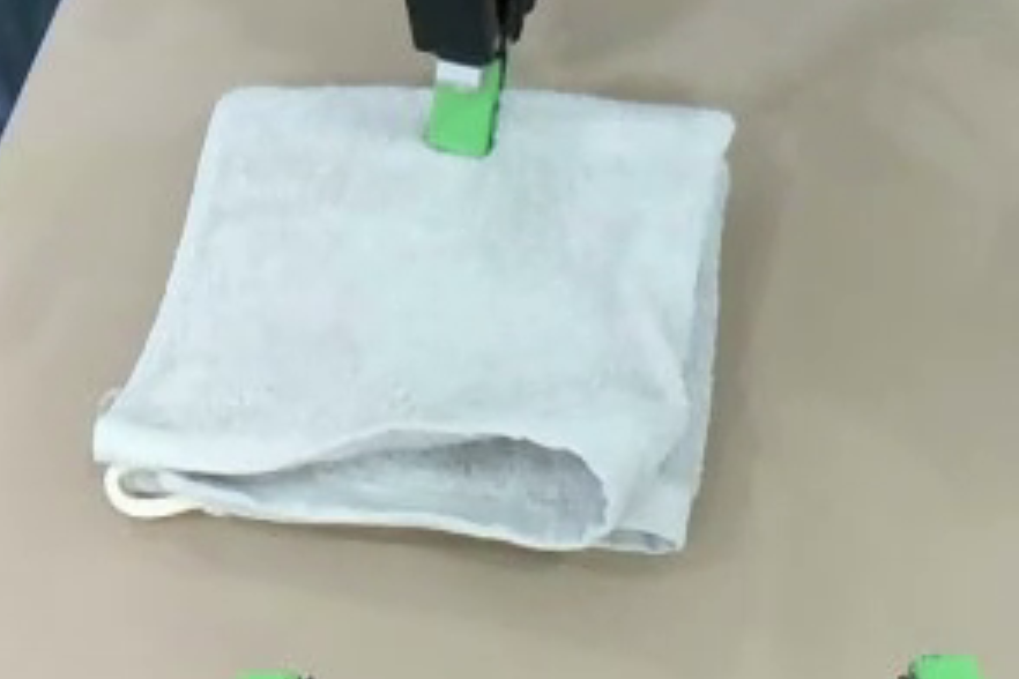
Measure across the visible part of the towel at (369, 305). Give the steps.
True size ~ 19.6 cm
Opposite edges: (169, 289), (715, 335)
Apparent size = sqrt((715 - 169)**2 + (335 - 289)**2) = 548 px
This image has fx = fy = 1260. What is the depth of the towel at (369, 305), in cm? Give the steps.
Depth = focal length * true size / apparent size = 1260 * 19.6 / 548 = 45.1 cm
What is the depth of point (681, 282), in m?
0.423
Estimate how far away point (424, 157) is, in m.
0.460
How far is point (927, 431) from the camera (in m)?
0.405
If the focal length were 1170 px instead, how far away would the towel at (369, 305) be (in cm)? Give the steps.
Depth = focal length * true size / apparent size = 1170 * 19.6 / 548 = 41.8 cm
